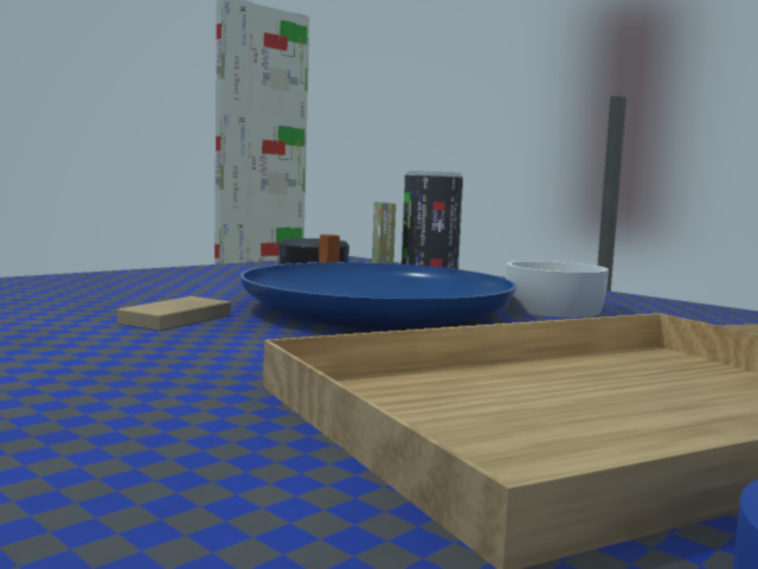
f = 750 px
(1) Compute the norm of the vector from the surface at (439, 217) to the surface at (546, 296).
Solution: 21.6 cm.
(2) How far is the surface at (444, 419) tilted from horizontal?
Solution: 0 deg.
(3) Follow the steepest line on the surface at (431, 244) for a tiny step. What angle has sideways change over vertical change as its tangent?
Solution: 0 deg.
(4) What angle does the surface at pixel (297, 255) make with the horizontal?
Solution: 90 deg.
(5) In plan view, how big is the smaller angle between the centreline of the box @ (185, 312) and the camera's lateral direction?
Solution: 63 deg.
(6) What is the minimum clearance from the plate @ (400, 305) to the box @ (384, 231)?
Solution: 8.7 cm.
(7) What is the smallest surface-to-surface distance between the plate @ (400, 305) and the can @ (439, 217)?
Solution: 9.9 cm.
